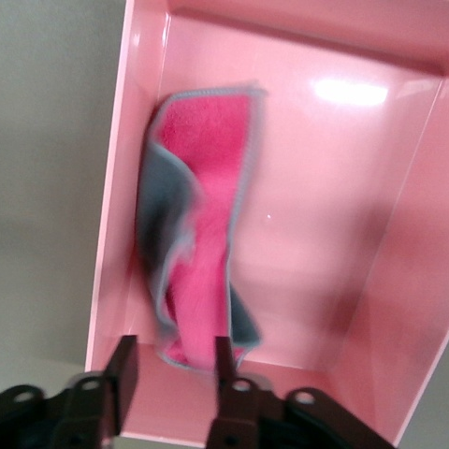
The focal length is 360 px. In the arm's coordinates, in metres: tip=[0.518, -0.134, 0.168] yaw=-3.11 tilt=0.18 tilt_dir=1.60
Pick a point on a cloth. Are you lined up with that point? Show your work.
Cloth: at (199, 253)
Where the gripper would land: (186, 252)
Error right in the image ≈ 0.010 m
Error up in the image ≈ -0.002 m
Image right, in the arm's axes = (cos(yaw), sin(yaw)) = (cos(-3.11), sin(-3.11)) = (-1.000, -0.032)
Image up, in the arm's axes = (-sin(yaw), cos(yaw)) = (0.032, -1.000)
Move = error right * image right + error up * image up = 0.010 * (-1.000, -0.032) + (-0.002) * (0.032, -1.000) = (-0.010, 0.002) m
Target = tip + move = (0.518, -0.134) + (-0.010, 0.002) = (0.508, -0.132) m
Length of the move = sqrt((-0.010)^2 + 0.002^2) = 0.010 m
Lined up (within 0.02 m)? 0.010 < 0.02, so yes
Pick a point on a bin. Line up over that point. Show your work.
Bin: at (349, 234)
Where the gripper would land: (186, 252)
Error right in the image ≈ 0.147 m
Error up in the image ≈ 0.001 m
Image right, in the arm's axes = (cos(yaw), sin(yaw)) = (cos(-3.11), sin(-3.11)) = (-1.000, -0.032)
Image up, in the arm's axes = (-sin(yaw), cos(yaw)) = (0.032, -1.000)
Move = error right * image right + error up * image up = 0.147 * (-1.000, -0.032) + 0.001 * (0.032, -1.000) = (-0.147, -0.006) m
Target = tip + move = (0.518, -0.134) + (-0.147, -0.006) = (0.371, -0.140) m
Length of the move = sqrt((-0.147)^2 + (-0.006)^2) = 0.147 m
Lined up to begin with (within 0.02 m)? 0.147 >= 0.02, so no
